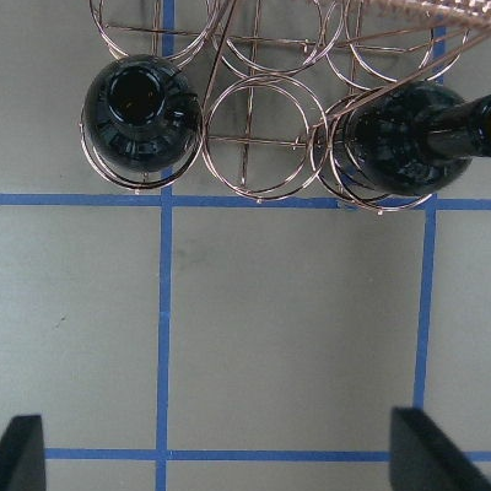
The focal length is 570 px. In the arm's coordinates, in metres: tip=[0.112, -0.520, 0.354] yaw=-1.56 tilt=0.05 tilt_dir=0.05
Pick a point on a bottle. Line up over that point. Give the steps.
Bottle: at (141, 112)
Where the gripper would land: (186, 260)
Gap right in the picture: about -0.023 m
Gap up in the picture: about 0.100 m
Picture right, in the arm's axes = (cos(yaw), sin(yaw)) = (cos(-1.56), sin(-1.56)) = (0.011, -1.000)
Picture up, in the arm's axes = (-sin(yaw), cos(yaw)) = (1.000, 0.011)
Move = gap right * picture right + gap up * picture up = -0.023 * (0.011, -1.000) + 0.100 * (1.000, 0.011) = (0.100, 0.024) m
Target = tip + move = (0.112, -0.520) + (0.100, 0.024) = (0.212, -0.496) m
Distance to move = sqrt(0.100^2 + 0.024^2) = 0.103 m
Lined up to begin with (within 0.02 m)? 0.103 >= 0.02, so no
